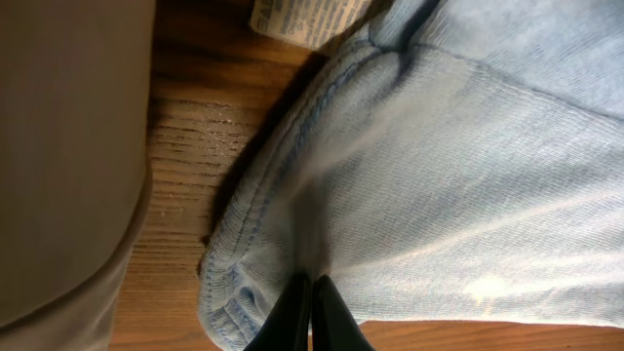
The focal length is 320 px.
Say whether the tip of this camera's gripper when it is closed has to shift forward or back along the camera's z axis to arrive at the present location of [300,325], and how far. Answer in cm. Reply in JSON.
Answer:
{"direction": "back", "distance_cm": 2.9}

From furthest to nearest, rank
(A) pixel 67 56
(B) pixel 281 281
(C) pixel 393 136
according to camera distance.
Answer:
(B) pixel 281 281 → (C) pixel 393 136 → (A) pixel 67 56

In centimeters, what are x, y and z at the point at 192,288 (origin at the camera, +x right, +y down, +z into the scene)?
(-4.7, 4.4, 12.3)

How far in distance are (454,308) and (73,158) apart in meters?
0.145

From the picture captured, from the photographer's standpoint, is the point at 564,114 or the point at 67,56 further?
the point at 564,114

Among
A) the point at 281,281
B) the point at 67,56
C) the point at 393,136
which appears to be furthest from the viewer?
the point at 281,281

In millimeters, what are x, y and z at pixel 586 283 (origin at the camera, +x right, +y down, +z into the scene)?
(120, 47, 137)

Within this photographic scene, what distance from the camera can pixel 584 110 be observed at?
0.251 ft

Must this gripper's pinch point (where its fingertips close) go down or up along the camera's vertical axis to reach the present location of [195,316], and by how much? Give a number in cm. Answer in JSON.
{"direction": "down", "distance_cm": 2.9}

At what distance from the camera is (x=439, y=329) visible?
176 millimetres

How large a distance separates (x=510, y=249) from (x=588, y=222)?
2.6cm

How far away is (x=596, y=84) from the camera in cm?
7.2

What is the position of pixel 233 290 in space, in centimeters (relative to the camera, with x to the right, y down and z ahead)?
(-2.8, 4.0, 11.1)

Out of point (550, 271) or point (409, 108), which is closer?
point (409, 108)

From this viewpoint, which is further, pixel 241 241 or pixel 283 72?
pixel 241 241

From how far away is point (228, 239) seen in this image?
9.5cm

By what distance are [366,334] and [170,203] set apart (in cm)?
13.6

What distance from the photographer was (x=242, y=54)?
2.42 inches

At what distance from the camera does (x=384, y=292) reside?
0.119 m

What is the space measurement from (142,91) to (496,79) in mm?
74

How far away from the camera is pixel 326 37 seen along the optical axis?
60 millimetres

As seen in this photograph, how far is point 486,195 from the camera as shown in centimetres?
9.0

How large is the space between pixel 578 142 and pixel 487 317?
10.0cm

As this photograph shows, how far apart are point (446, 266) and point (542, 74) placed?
0.232 feet

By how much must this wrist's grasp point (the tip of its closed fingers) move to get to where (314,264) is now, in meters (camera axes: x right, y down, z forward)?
(0.001, -0.006, 0.005)

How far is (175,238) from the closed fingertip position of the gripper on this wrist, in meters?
0.045

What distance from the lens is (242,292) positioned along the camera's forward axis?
113 millimetres
